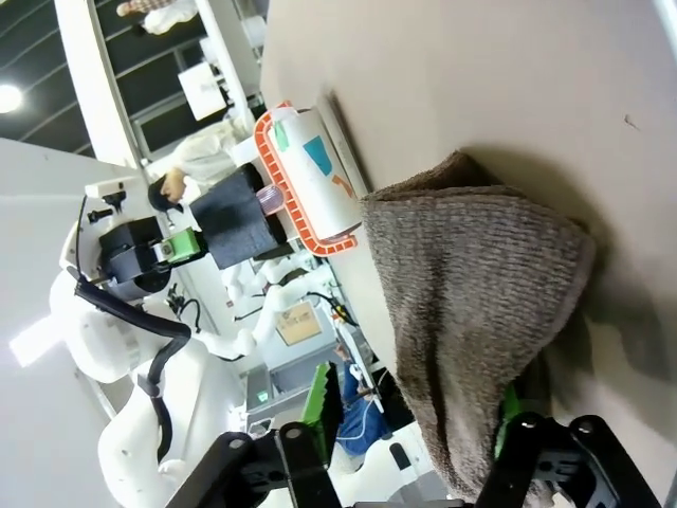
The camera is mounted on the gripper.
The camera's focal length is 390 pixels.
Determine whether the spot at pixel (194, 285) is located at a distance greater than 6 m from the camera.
no
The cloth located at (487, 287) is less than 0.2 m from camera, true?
yes
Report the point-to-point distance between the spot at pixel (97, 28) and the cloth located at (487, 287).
The vector from the spot at pixel (97, 28) to the cloth located at (487, 287) has a length of 7.27 m.
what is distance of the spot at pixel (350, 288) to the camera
Seen from the camera, the spot at pixel (350, 288) lies at a depth of 0.69 m.
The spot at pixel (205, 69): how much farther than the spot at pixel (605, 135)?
Taking the spot at pixel (605, 135) as the reference, the spot at pixel (205, 69) is farther away by 4.23 m.
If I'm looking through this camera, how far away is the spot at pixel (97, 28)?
From the lens, the spot at pixel (97, 28) is about 4.71 m away.
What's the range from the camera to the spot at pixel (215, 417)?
The spot at pixel (215, 417) has a depth from the camera of 4.15 m.
